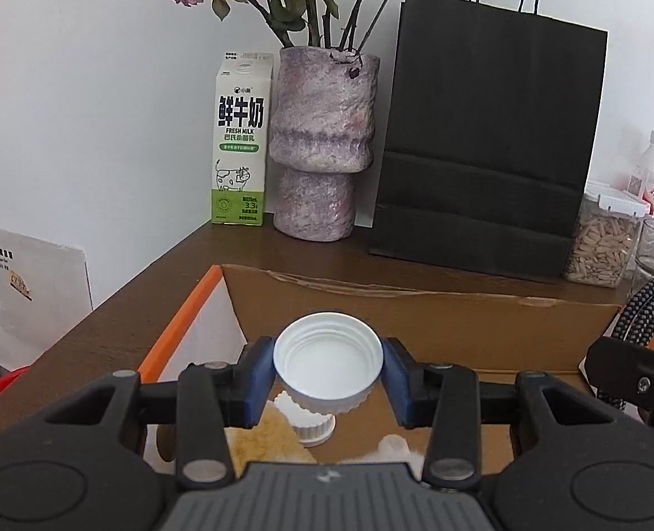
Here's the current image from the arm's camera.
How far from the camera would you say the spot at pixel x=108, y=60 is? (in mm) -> 613
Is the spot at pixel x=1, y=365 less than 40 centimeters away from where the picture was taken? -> no
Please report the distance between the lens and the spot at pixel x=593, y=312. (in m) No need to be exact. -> 0.30
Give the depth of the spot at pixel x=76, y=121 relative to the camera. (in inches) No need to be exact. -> 26
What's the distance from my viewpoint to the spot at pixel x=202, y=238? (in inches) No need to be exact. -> 21
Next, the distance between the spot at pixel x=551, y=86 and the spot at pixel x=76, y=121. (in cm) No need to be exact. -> 79
